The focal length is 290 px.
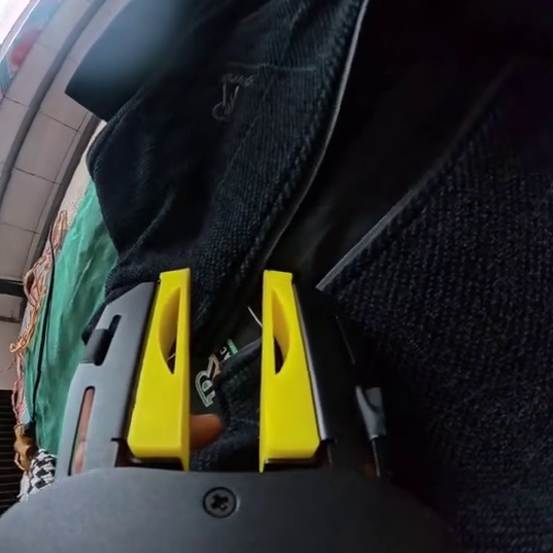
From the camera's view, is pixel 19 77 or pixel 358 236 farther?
pixel 19 77

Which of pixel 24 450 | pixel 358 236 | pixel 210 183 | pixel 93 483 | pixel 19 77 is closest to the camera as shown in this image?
pixel 93 483

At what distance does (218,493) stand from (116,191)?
0.342 m

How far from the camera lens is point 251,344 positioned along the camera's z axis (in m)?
0.213

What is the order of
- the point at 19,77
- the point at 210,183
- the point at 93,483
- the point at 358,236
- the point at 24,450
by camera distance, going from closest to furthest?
the point at 93,483 → the point at 358,236 → the point at 210,183 → the point at 24,450 → the point at 19,77

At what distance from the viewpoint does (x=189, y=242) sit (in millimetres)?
257

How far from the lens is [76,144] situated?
1.088m

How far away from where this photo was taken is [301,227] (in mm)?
209

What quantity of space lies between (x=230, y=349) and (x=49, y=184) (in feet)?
4.824

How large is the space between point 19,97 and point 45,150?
0.966ft

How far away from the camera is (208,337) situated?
0.233 metres

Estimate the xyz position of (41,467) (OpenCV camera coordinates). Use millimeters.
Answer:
(-400, 344, 330)

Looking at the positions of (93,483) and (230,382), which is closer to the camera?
(93,483)

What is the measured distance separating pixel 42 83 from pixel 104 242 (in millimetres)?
1107

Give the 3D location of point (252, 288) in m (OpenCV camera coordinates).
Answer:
(-0.018, 0.009, 0.220)

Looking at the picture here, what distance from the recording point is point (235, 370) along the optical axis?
0.702ft

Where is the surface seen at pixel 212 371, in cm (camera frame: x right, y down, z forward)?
(-5.2, 8.0, 23.1)

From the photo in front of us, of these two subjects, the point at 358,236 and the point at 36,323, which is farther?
the point at 36,323

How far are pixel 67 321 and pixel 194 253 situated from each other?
41.0 cm

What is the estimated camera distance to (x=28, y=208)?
1070mm

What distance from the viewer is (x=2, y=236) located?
1023 millimetres

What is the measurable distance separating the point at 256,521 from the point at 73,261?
1.887 ft

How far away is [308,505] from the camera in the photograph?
4.7cm
